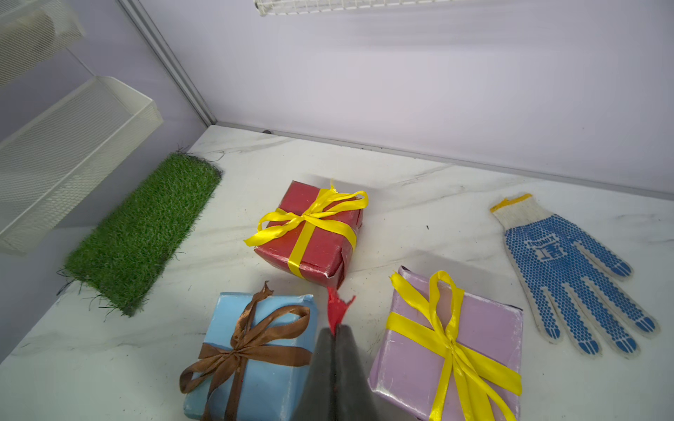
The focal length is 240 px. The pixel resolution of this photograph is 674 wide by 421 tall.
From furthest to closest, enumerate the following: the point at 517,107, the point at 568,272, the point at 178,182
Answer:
1. the point at 178,182
2. the point at 517,107
3. the point at 568,272

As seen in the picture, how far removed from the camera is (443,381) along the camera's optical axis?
24.3 cm

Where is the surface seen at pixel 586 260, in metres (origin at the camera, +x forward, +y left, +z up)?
(0.341, -0.367, -0.074)

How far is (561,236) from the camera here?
0.36 metres

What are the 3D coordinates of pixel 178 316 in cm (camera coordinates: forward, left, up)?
(42.1, 27.5, -18.6)

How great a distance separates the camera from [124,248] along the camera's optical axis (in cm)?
49.9

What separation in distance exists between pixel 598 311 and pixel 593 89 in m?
0.28

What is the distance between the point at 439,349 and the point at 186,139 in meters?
0.80

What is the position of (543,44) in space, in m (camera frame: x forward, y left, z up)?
(0.314, -0.282, 0.201)

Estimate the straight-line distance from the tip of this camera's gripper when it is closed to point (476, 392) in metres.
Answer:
0.23

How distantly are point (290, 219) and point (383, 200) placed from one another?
0.19 meters

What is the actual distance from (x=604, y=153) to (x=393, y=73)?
14.49 inches

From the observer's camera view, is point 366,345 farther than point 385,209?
No

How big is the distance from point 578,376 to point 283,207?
44.3 cm

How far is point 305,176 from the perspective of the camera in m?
0.54

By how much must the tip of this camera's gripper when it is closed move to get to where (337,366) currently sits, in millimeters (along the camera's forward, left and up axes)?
(-23, -1, 4)

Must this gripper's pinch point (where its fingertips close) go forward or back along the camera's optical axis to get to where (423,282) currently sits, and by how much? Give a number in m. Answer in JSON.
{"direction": "forward", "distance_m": 0.203}

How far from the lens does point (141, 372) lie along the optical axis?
383 millimetres

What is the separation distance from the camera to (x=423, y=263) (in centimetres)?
38.9

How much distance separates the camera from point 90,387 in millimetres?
386

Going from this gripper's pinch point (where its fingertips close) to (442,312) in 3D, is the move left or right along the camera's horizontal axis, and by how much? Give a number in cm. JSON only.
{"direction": "right", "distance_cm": 12.8}

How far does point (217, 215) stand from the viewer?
0.53 meters

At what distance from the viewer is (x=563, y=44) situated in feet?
1.01

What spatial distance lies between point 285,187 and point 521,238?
443 millimetres

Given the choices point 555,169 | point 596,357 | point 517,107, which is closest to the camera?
point 596,357

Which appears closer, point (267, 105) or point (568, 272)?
point (568, 272)

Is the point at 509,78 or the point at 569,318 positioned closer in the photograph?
the point at 569,318
